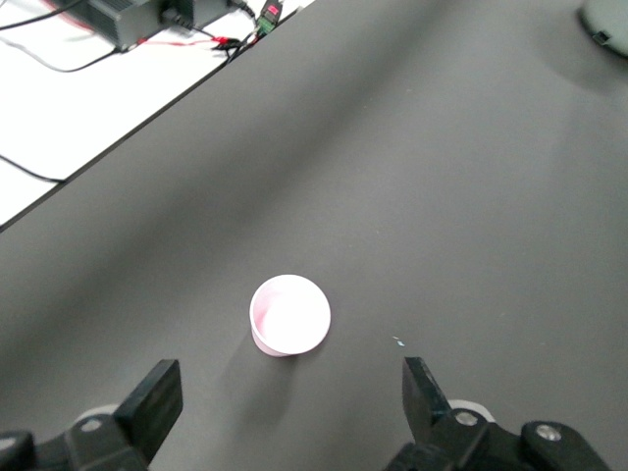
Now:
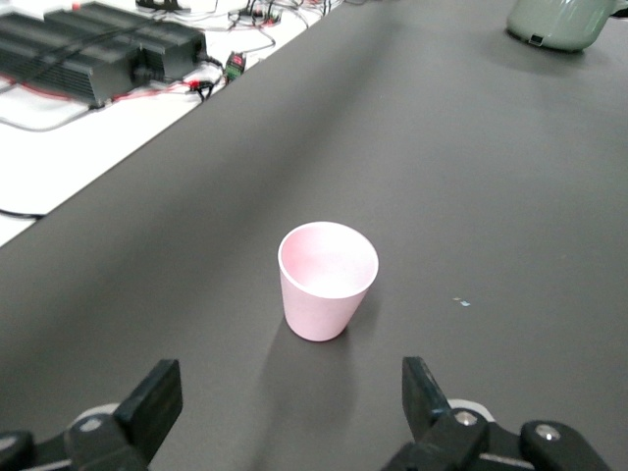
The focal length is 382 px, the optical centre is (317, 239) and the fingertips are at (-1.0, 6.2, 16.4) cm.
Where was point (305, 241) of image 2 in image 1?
[272, 297]
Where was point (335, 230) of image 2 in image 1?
[299, 285]
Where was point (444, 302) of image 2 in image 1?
[385, 339]
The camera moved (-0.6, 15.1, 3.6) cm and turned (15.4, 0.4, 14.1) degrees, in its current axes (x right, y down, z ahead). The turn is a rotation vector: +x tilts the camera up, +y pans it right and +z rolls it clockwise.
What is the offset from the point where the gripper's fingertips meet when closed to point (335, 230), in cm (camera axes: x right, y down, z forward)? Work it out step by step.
Same point in image 1: (299, 285)
Lens distortion: small
Without the rotation = (299, 285) rotated by (-15.4, -0.4, -14.1) degrees = (321, 398)
Parallax in y = 398 - 230 = 168 px
Pixels from centre = 398 - 239 = 159 px
Depth = (focal length · move down - pixels from centre · move ahead) / parallax = (382 · 15.1 - 159 · 3.6) / 168 = (5768.2 - 572.4) / 168 = 5195.8 / 168 = 30.9 cm
Right of the camera = (x - centre x) · depth / focal length = (335 - 317) · 30.9 / 382 = 1.5 cm
Down from the camera = (y - centre y) · depth / focal length = (230 - 239) · 30.9 / 382 = -0.7 cm
Offset = (right, down, depth) - fingertips = (1.5, -0.7, 30.9) - (-1.0, 6.2, 16.4) = (2.5, -6.9, 14.5) cm
Between the fingers? no
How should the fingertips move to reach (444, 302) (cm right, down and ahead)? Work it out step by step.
Same point in image 1: (385, 339)
Lens distortion: small
Without the rotation = (385, 339) rotated by (-15.4, -0.4, -14.1) degrees = (428, 436)
Parallax in y = 436 - 302 = 134 px
Pixels from centre = 436 - 239 = 197 px
Depth = (focal length · move down - pixels from centre · move ahead) / parallax = (382 · 15.1 - 197 · 3.6) / 134 = (5768.2 - 709.2) / 134 = 5059 / 134 = 37.8 cm
Right of the camera = (x - centre x) · depth / focal length = (444 - 317) · 37.8 / 382 = 12.6 cm
Down from the camera = (y - centre y) · depth / focal length = (302 - 239) · 37.8 / 382 = 6.2 cm
Offset = (right, down, depth) - fingertips = (12.6, 6.2, 37.8) - (-1.0, 6.2, 16.4) = (13.6, 0.0, 21.4) cm
Between the fingers? no
